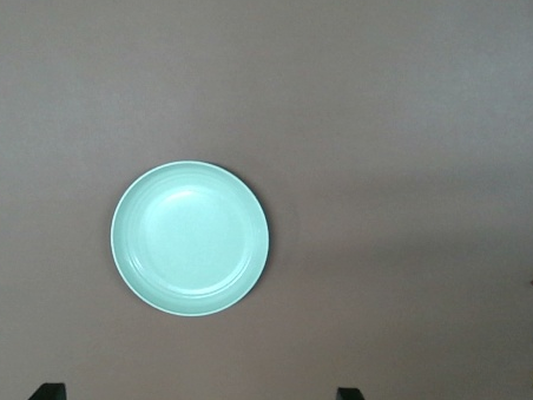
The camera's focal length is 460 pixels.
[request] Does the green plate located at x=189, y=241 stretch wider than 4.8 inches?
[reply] yes
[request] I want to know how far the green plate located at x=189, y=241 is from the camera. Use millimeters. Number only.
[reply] 598
